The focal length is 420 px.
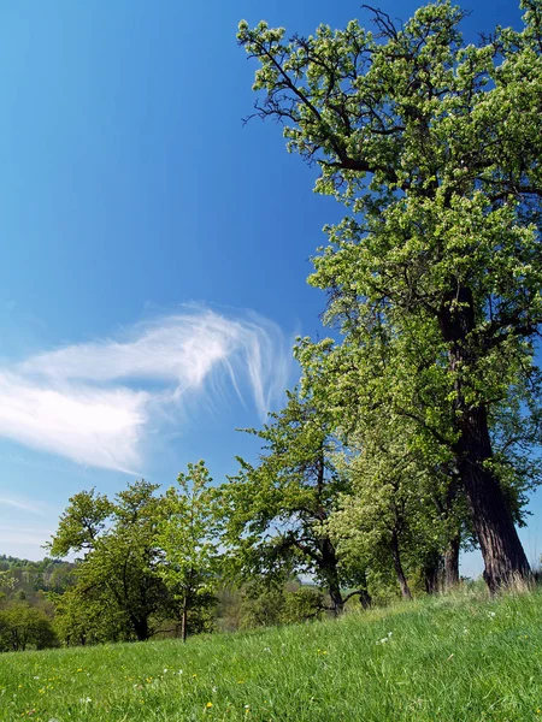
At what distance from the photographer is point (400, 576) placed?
24172mm

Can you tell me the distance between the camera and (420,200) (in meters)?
12.6

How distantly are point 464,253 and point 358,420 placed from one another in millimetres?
5924

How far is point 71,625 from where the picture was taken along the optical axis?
41.5m

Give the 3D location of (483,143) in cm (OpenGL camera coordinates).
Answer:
(596, 610, -1185)

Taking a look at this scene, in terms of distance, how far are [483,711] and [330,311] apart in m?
12.7

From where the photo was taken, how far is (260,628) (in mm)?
14773

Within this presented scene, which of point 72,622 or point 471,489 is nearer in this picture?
point 471,489

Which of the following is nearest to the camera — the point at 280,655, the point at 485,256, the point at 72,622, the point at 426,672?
the point at 426,672

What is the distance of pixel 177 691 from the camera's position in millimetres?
4898

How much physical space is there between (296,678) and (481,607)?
508 cm

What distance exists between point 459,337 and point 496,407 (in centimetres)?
1252

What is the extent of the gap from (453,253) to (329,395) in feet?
17.6

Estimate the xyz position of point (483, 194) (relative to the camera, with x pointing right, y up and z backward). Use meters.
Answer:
(5.75, 4.51, -11.43)

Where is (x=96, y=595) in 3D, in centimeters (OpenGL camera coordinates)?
(-1638, -2205, -3978)

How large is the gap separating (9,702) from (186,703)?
4.63 m

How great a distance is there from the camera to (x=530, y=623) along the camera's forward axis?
520 centimetres

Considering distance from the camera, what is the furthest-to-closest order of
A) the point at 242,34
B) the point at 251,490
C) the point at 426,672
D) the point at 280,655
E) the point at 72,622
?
the point at 72,622, the point at 251,490, the point at 242,34, the point at 280,655, the point at 426,672

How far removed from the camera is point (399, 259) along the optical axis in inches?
448

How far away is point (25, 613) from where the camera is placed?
72.4 m

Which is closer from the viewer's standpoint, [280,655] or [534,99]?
[280,655]

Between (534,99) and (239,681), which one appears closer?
(239,681)

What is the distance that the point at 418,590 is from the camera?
4616 cm
